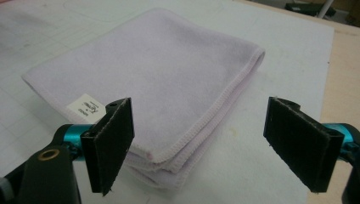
<question>i need the depth for the spot at (274, 94)
Report lengths in inches. Leave out the unit.</question>
<answer>8.5</answer>
<question>i need the depth for the folded lilac towel at (157, 80)
Report lengths in inches. Leave out the unit.</question>
<answer>7.3</answer>
<question>i need the depth for the spot at (108, 154)
Report lengths in inches. Leave out the unit.</question>
<answer>2.8</answer>
<question>i need the depth for the spot at (104, 30)
Report lengths in inches. Leave out the unit.</question>
<answer>11.8</answer>
<question>i need the depth for the spot at (336, 154)
Report lengths in inches. Leave out the unit.</question>
<answer>2.6</answer>
<question>i need the depth for the spot at (288, 108)
Report lengths in inches. Leave out the unit.</question>
<answer>3.3</answer>
